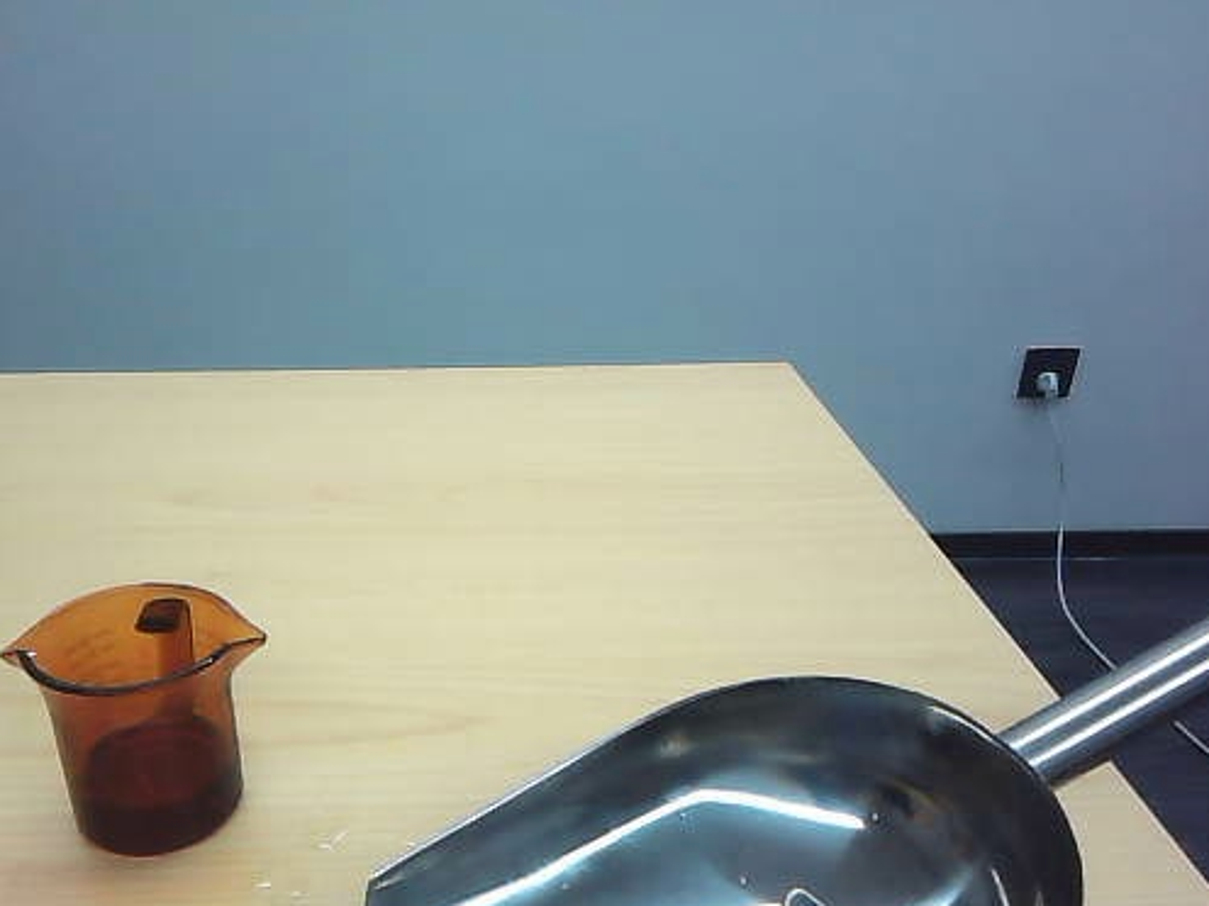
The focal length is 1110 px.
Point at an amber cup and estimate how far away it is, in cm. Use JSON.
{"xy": [142, 717], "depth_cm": 29.8}
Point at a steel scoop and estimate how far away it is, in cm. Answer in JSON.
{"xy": [759, 897], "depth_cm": 27.5}
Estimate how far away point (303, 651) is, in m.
0.420
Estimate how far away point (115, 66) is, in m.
1.615
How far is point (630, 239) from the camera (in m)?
1.787
